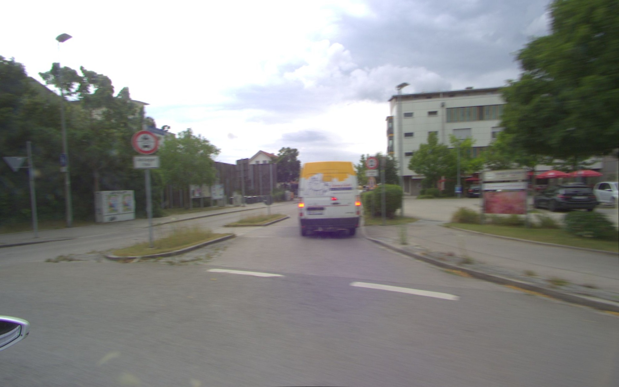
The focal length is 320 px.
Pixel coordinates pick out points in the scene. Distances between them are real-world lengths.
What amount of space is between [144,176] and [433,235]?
54.5 feet

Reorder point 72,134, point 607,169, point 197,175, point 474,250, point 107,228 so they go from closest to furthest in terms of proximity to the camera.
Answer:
1. point 474,250
2. point 107,228
3. point 72,134
4. point 197,175
5. point 607,169

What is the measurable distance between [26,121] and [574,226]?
20.9m

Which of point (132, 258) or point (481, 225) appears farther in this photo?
point (481, 225)

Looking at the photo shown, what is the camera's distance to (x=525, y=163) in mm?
19980

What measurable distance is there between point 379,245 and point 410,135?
154 feet

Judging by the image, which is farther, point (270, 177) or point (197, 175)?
point (270, 177)

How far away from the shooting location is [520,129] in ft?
26.7

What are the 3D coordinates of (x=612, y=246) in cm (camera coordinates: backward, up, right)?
(-655, -94, 626)

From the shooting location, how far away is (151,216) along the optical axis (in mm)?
19144

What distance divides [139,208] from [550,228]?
20.1 meters

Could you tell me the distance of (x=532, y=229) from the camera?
34.5 ft

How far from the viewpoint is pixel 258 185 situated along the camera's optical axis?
153 ft

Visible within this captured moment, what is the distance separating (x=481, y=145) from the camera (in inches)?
1791

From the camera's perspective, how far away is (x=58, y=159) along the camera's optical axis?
57.5 ft

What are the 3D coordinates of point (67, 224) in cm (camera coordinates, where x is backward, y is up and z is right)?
(-1467, -111, -1124)

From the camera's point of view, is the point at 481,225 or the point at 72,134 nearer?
the point at 481,225

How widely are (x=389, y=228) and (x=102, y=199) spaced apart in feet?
47.2

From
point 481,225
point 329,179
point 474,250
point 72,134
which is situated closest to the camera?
point 474,250

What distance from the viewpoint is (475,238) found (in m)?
8.61

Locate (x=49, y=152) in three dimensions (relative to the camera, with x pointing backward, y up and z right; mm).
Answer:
(-16578, 2358, -13662)

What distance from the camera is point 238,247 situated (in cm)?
865

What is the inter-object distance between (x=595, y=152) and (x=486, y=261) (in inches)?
196
